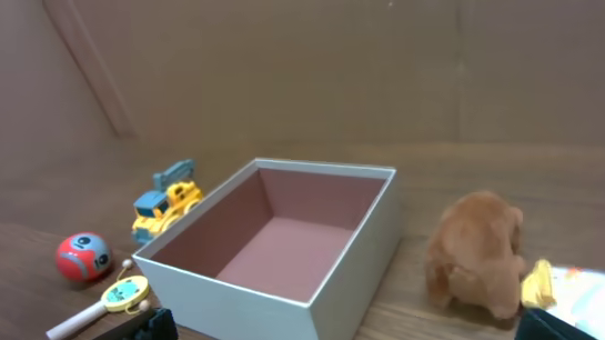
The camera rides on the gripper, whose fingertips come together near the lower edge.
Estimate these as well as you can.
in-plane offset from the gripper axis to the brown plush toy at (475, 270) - Right: 108 millimetres; down: 103 millimetres
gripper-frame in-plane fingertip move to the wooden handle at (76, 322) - Left: 281 millimetres; down: 205 millimetres
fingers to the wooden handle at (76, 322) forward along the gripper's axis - 214 millimetres
